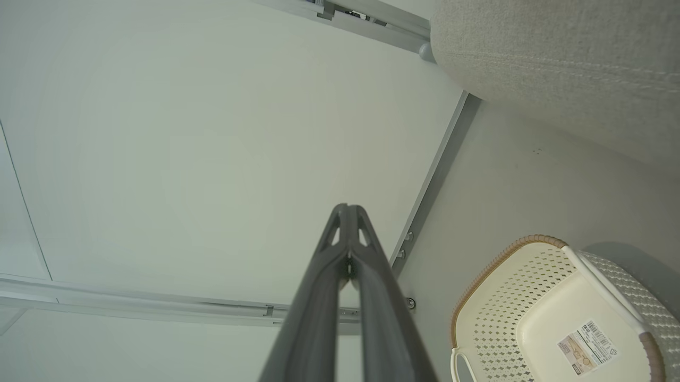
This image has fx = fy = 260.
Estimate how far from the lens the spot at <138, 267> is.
About 865 millimetres
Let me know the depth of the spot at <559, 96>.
About 204 millimetres
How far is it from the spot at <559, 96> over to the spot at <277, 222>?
About 762 millimetres
